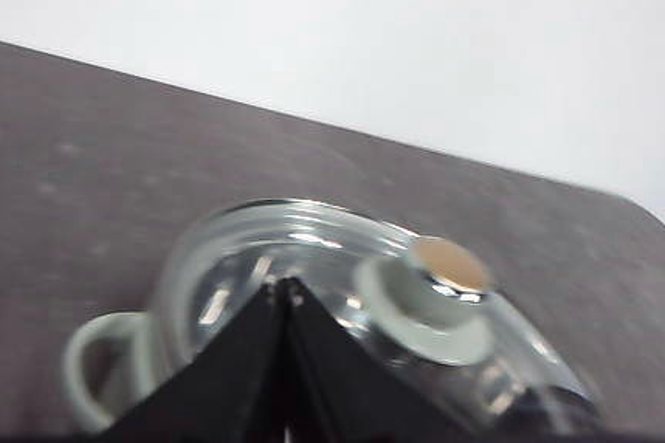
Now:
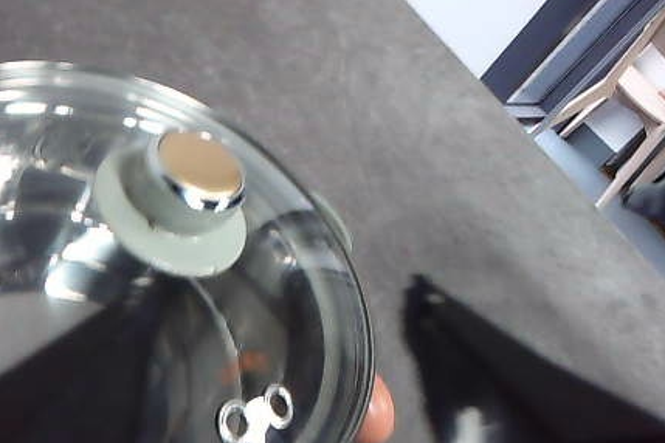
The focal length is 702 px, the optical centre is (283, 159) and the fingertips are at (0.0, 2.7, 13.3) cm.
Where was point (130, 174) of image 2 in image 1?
[390, 273]
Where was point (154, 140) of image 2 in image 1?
[414, 242]
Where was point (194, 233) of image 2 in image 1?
[442, 326]
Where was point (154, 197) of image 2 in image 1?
[410, 287]
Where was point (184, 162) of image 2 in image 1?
[438, 260]
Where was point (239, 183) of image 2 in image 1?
[484, 288]
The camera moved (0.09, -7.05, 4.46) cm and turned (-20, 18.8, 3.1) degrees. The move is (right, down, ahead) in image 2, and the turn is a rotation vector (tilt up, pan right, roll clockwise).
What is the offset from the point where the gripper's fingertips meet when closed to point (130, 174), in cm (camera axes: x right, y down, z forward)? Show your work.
Same point in image 1: (390, 273)
Lens distortion: small
Corrected for the turn = (390, 273) rotated by (20, -18.8, -3.1) degrees = (154, 24)
Shift in y = 24 - 174 = -150 px
Pixels from centre = 24 - 159 = -135 px
Depth = (focal length * move down - pixels from centre * move ahead) / shift = (702 * (-7.05) - (-135) * 4.46) / (-150) = (-4949.1 - (-602.1)) / (-150) = -4347 / (-150) = 29.0 cm
Right of the camera = (x - centre x) * depth / focal length = (130 - 283) * 29.0 / 702 = -6.3 cm
Down from the camera = (y - centre y) * depth / focal length = (174 - 159) * 29.0 / 702 = 0.6 cm
Offset = (right, down, depth) - fingertips = (-6.3, 0.6, 29.0) - (0.0, 2.7, 13.3) = (-6.3, -2.1, 15.7) cm
Between the fingers? no
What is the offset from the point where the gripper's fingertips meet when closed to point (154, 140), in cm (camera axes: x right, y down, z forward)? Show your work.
Same point in image 1: (414, 242)
Lens distortion: small
Corrected for the turn = (414, 242) rotated by (20, -18.8, -3.1) degrees = (177, -9)
Shift in y = -9 - 140 = -149 px
Pixels from centre = -9 - 159 = -168 px
Depth = (focal length * move down - pixels from centre * move ahead) / shift = (702 * (-7.05) - (-168) * 4.46) / (-149) = (-4949.1 - (-749.28)) / (-149) = -4199.82 / (-149) = 28.2 cm
Right of the camera = (x - centre x) * depth / focal length = (154 - 283) * 28.2 / 702 = -5.2 cm
Down from the camera = (y - centre y) * depth / focal length = (140 - 159) * 28.2 / 702 = -0.8 cm
Offset = (right, down, depth) - fingertips = (-5.2, -0.8, 28.2) - (0.0, 2.7, 13.3) = (-5.2, -3.5, 14.9) cm
Between the fingers? no
